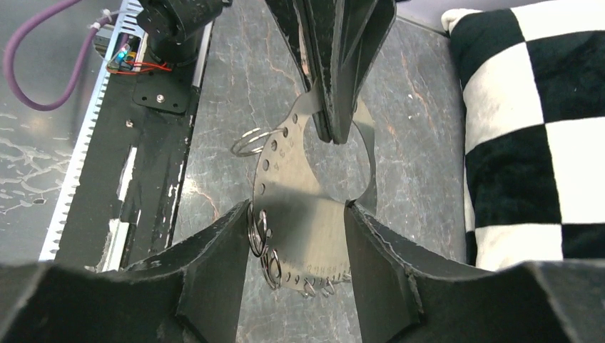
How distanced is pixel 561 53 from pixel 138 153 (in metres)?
0.638

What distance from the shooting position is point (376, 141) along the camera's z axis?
1.777ft

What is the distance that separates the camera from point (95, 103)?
398mm

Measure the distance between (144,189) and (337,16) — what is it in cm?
34.9

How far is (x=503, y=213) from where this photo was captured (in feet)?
1.568

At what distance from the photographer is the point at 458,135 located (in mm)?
617

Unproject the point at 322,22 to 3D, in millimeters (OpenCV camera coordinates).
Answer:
(9, -64, 132)

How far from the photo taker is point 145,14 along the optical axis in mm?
347

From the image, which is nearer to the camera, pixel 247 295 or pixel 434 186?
pixel 247 295

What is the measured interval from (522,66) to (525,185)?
0.635ft

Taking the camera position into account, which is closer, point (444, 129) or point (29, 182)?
point (29, 182)

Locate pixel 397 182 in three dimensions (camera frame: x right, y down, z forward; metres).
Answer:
(0.166, 0.017, 0.532)

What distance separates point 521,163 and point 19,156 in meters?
0.674

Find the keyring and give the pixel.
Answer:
(256, 233)

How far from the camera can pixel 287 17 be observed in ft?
0.454

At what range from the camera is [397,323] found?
69 millimetres

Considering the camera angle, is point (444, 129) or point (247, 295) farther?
point (444, 129)

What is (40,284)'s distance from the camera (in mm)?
33
